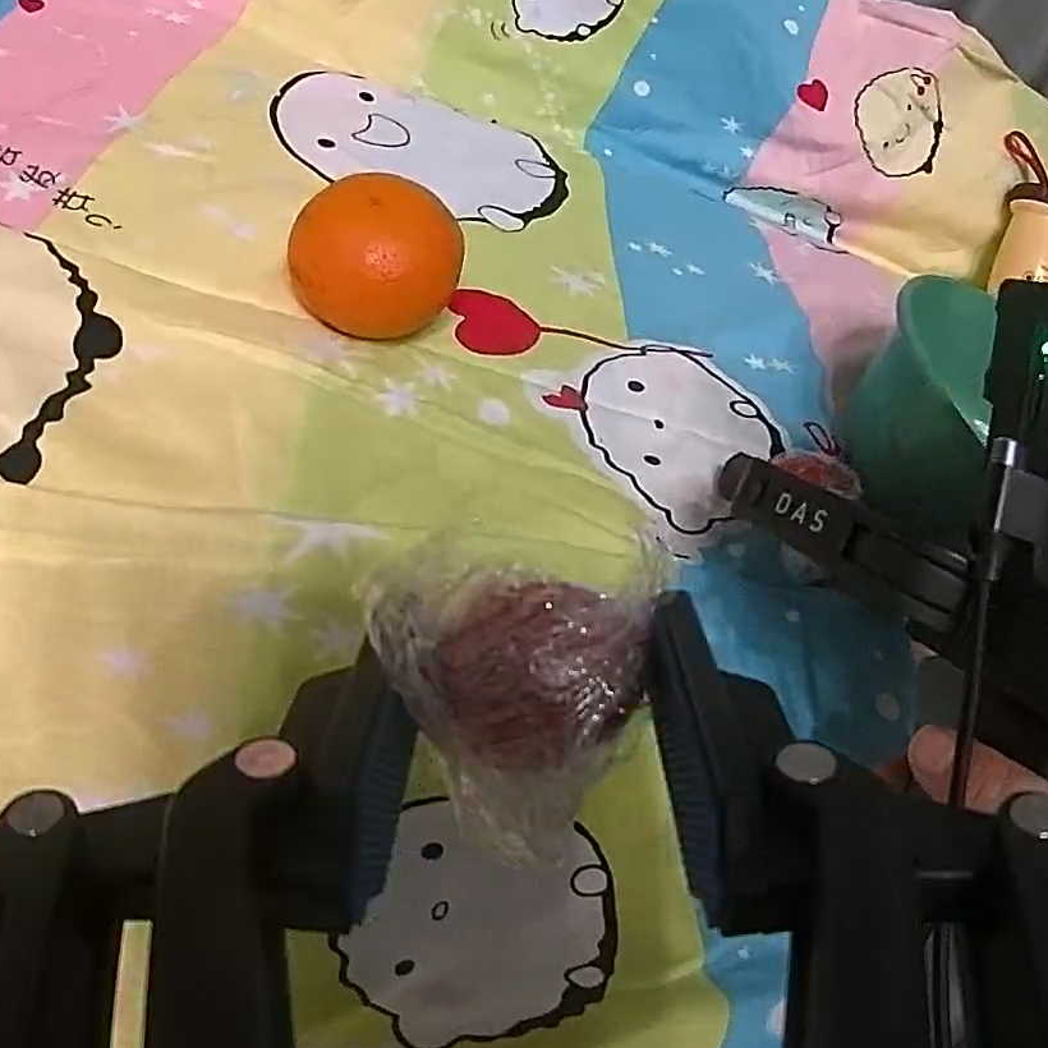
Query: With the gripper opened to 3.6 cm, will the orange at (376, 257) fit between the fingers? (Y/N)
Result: N
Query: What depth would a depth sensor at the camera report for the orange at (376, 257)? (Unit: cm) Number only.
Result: 26.2
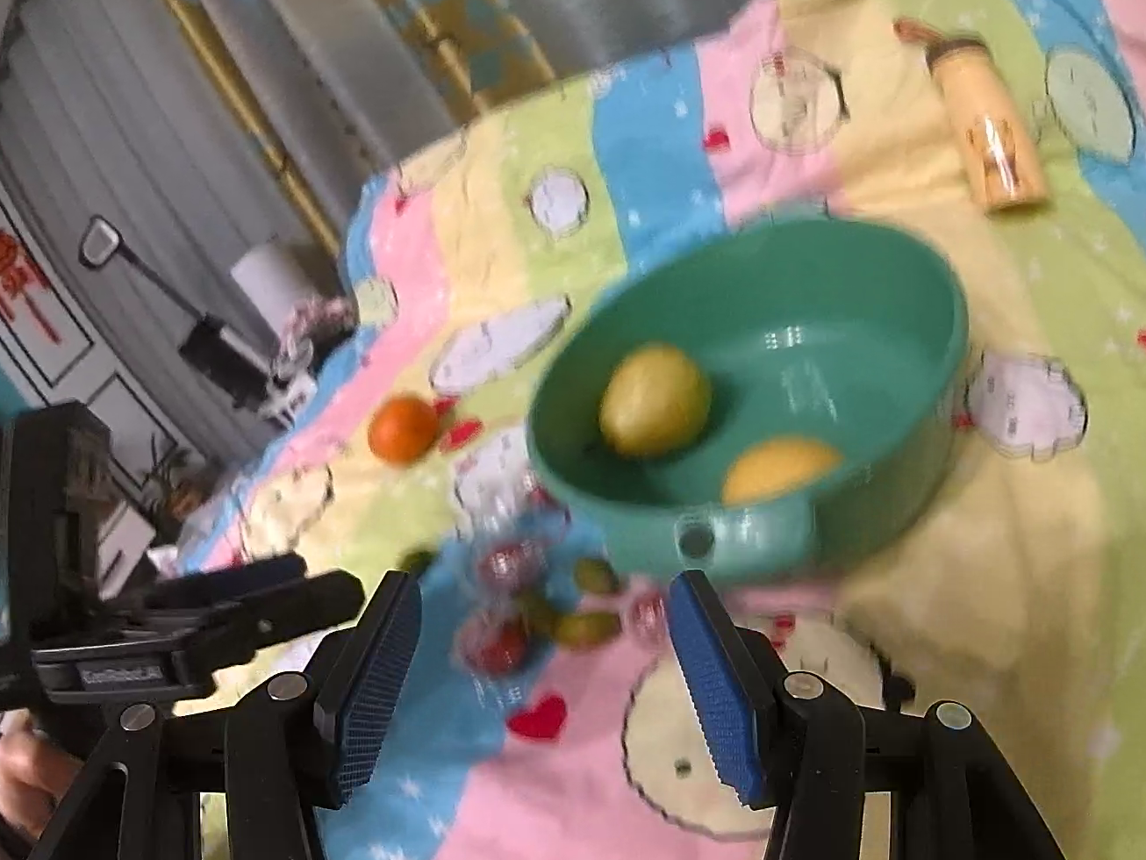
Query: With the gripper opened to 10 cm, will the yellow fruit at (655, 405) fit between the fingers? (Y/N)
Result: Y
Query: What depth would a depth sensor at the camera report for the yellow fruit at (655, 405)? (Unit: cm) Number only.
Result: 27.2
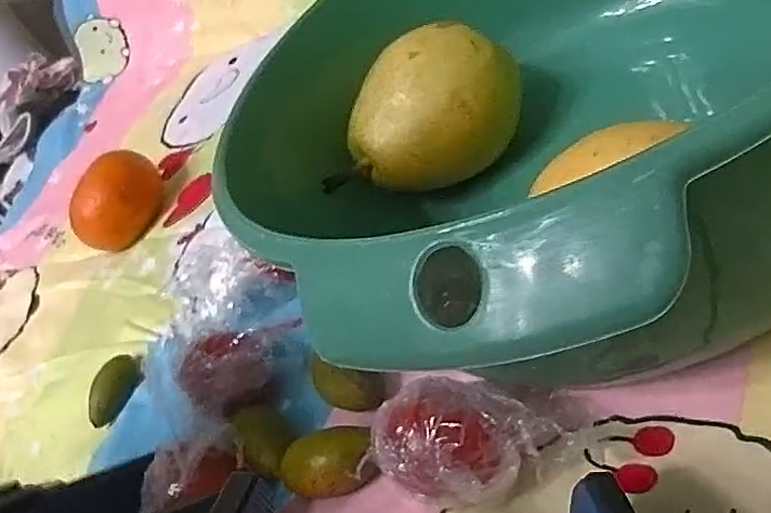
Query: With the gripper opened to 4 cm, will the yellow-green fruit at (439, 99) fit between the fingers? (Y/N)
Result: N
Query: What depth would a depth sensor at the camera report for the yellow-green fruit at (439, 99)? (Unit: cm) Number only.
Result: 20.8
